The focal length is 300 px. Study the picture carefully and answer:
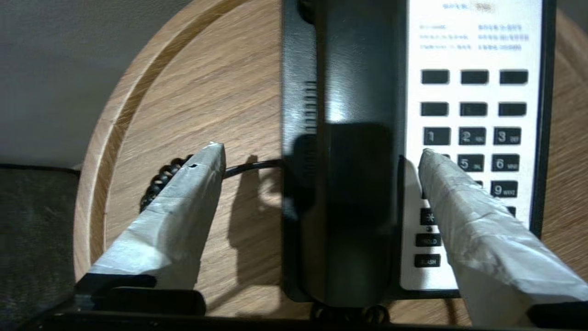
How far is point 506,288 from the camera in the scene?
0.201 feet

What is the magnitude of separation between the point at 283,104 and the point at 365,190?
0.061 meters

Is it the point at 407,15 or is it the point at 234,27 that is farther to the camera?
the point at 234,27

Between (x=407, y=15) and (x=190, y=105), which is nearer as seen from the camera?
(x=407, y=15)

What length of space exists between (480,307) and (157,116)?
0.199 metres

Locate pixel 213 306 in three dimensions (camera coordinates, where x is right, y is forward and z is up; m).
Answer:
(-0.055, 0.197, -0.091)

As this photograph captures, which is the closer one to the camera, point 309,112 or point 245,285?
point 309,112

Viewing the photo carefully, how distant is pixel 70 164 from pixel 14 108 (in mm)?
336

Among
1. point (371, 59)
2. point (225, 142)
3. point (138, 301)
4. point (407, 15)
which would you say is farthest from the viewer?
point (225, 142)

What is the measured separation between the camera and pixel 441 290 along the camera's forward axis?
0.167m

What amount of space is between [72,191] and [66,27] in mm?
461

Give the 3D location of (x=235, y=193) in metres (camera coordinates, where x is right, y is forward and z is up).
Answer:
(-0.039, 0.197, -0.015)

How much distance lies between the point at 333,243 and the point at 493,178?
0.100 m

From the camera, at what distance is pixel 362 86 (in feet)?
0.391

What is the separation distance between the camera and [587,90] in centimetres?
20.3

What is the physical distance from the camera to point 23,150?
20.65 inches

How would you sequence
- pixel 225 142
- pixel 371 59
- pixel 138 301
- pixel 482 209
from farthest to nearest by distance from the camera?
pixel 225 142 → pixel 371 59 → pixel 482 209 → pixel 138 301

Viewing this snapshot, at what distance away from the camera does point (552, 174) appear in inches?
7.95

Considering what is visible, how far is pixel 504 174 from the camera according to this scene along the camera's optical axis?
0.523 feet

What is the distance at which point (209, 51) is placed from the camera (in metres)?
0.199

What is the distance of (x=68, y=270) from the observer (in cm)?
53.2

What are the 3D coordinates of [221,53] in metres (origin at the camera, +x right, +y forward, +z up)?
(-0.050, 0.199, 0.079)

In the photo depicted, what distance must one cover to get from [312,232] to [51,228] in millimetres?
613
